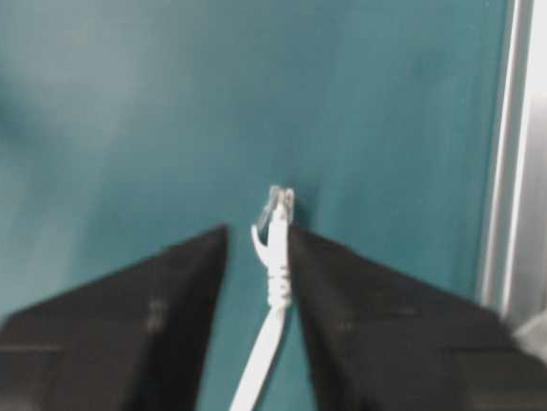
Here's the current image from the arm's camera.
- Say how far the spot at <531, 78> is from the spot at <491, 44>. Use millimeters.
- around 35 mm
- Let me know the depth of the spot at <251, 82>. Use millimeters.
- around 223 mm
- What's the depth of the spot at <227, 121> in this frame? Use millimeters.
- around 220 mm
